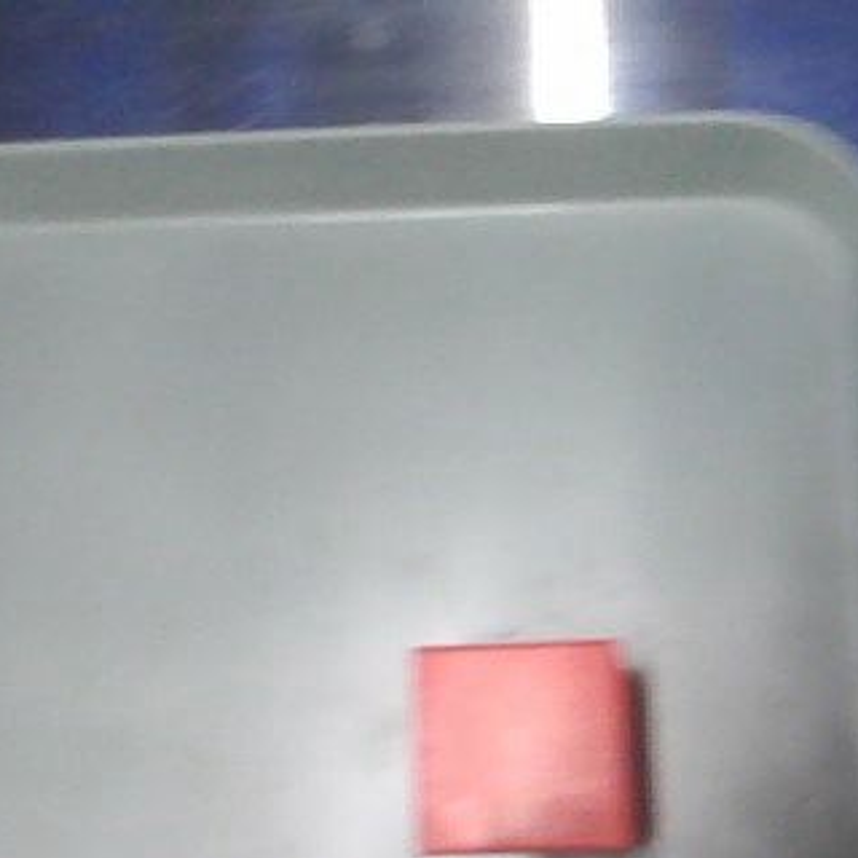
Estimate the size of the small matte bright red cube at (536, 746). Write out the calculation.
Real span ≈ 3.5 cm
Edge pixels: (416, 749), (633, 745)
Span in pixels = √((633 - 416)² + (749 - 745)²) = 217 px
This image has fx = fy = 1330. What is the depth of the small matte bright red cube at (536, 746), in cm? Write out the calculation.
Depth = focal length × real span / span in pixels = 1330 × 3.5 / 217 = 21.5 cm
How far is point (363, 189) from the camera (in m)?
0.264
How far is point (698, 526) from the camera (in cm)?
25.3
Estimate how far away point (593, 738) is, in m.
0.214
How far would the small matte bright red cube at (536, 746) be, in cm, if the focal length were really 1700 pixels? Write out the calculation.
Depth = focal length × real span / span in pixels = 1700 × 3.5 / 217 = 27.4 cm
